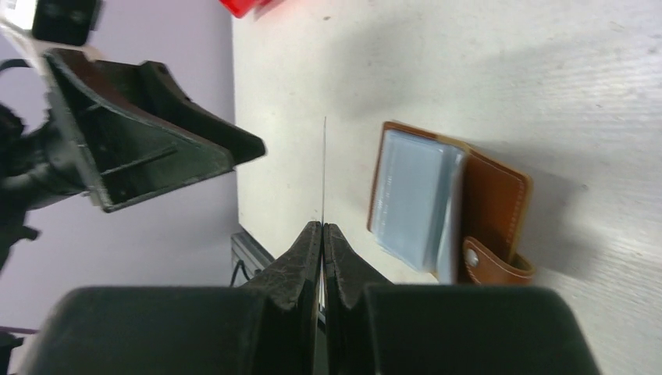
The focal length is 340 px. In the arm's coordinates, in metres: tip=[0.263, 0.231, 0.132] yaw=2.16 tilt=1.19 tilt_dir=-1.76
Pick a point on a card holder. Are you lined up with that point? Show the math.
Card holder: pixel (453, 203)
Going straight down, the gripper lands at: (491, 201)
Gap right in the picture ≈ -0.026 m
Gap up in the picture ≈ -0.006 m
Picture right, in the arm's axes = (cos(yaw), sin(yaw)) = (cos(2.16), sin(2.16)) = (-0.556, 0.831)
Picture up, in the arm's axes = (-sin(yaw), cos(yaw)) = (-0.831, -0.556)
Move = gap right × picture right + gap up × picture up = -0.026 × (-0.556, 0.831) + (-0.006) × (-0.831, -0.556) = (0.019, -0.018) m
New position = tip + move = (0.263, 0.231) + (0.019, -0.018) = (0.282, 0.213) m
Length of the move = √(0.019² + (-0.018)²) = 0.026 m
Lined up (within 0.02 m)? 0.026 ≥ 0.02, so no
